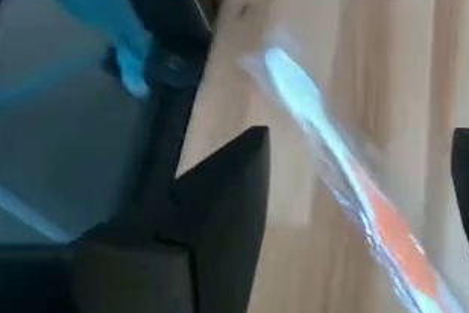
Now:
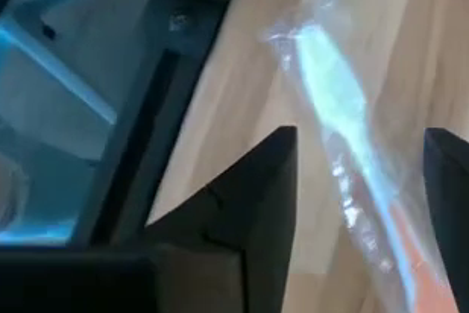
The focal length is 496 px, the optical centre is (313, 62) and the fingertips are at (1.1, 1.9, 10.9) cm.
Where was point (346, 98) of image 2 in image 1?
[308, 94]
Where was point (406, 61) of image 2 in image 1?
[343, 71]
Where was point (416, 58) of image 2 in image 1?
[349, 68]
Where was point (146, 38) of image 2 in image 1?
[147, 83]
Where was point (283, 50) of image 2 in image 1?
[256, 66]
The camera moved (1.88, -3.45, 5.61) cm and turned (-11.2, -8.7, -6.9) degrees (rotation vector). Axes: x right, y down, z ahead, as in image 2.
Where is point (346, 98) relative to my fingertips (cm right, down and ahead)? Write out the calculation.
In image 1: (308, 94)
Lens distortion: small
Without the rotation = (308, 94) rotated by (11.2, 8.7, 6.9) degrees = (386, 0)
Parallax in y = 0 - 98 = -98 px
Pixels from centre = 0 - 62 = -62 px
Depth = (focal length * move down - pixels from centre * move ahead) / parallax = (496 * (-3.45) - (-62) * 5.61) / (-98) = (-1711.2 - (-347.82)) / (-98) = -1363.38 / (-98) = 13.9 cm
Right of the camera = (x - centre x) * depth / focal length = (346 - 313) * 13.9 / 496 = 0.9 cm
Down from the camera = (y - centre y) * depth / focal length = (98 - 62) * 13.9 / 496 = 1.0 cm
From the fingertips = (right, down, depth) - fingertips = (0.9, 1.0, 13.9) - (1.1, 1.9, 10.9) = (-0.2, -0.9, 3.0) cm
Would closing now pinch that exact spot? no
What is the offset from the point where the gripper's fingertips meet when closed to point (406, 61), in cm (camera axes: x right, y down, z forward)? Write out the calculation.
In image 1: (343, 71)
Lens distortion: small
Without the rotation = (343, 71) rotated by (11.2, 8.7, 6.9) degrees = (426, -19)
Parallax in y = -19 - 61 = -80 px
Pixels from centre = -19 - 62 = -81 px
Depth = (focal length * move down - pixels from centre * move ahead) / parallax = (496 * (-3.45) - (-81) * 5.61) / (-80) = (-1711.2 - (-454.41)) / (-80) = -1256.79 / (-80) = 15.7 cm
Right of the camera = (x - centre x) * depth / focal length = (406 - 313) * 15.7 / 496 = 2.9 cm
Down from the camera = (y - centre y) * depth / focal length = (61 - 62) * 15.7 / 496 = 0.0 cm
From the fingertips = (right, down, depth) - fingertips = (2.9, 0.0, 15.7) - (1.1, 1.9, 10.9) = (1.8, -1.9, 4.8) cm
Would closing now pinch that exact spot? no
